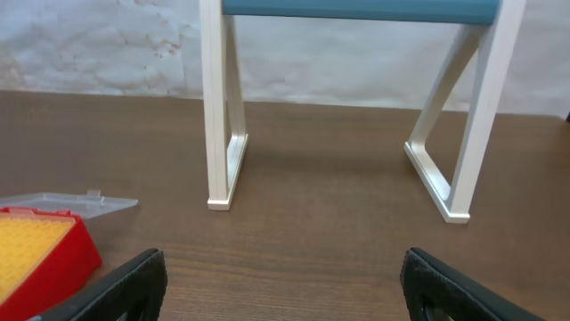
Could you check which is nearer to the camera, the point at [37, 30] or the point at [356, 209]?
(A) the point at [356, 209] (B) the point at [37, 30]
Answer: (A)
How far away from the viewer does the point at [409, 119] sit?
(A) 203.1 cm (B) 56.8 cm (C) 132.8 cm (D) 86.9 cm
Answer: (B)
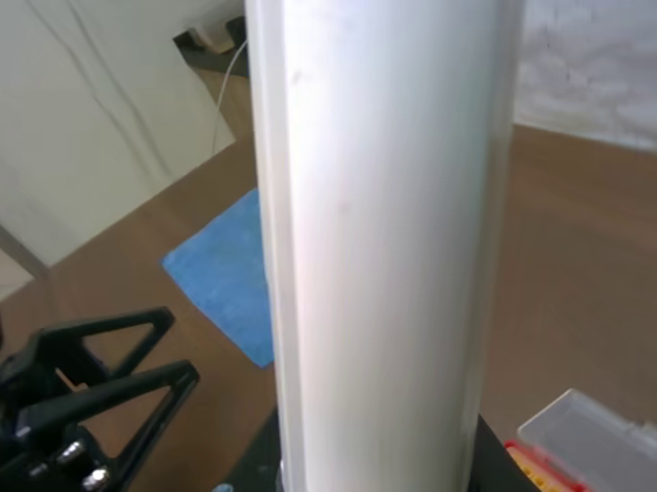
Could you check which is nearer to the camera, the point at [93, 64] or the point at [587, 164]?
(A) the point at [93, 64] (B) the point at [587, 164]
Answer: (B)
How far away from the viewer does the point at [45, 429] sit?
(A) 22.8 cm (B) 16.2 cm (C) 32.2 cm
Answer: (A)
